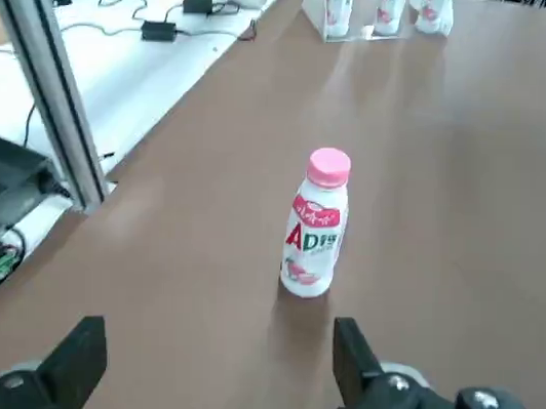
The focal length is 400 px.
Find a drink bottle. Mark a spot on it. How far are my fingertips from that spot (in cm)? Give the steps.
Where the fingertips would meet: pixel (221, 324), depth: about 15.6 cm
Drink bottle: pixel (312, 246), depth: about 42.7 cm
Forward = object depth - fingertip depth = 42.7 - 15.6 = 27.1 cm
Right of the fingertips: about 8.3 cm
Down from the fingertips: about 0.4 cm
Total distance = sqrt(forward^2 + right^2 + down^2) = sqrt(27.1^2 + 8.3^2 + 0.4^2) = 28.3 cm
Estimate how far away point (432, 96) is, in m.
0.84
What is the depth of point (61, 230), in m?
0.57
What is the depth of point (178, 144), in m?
0.72
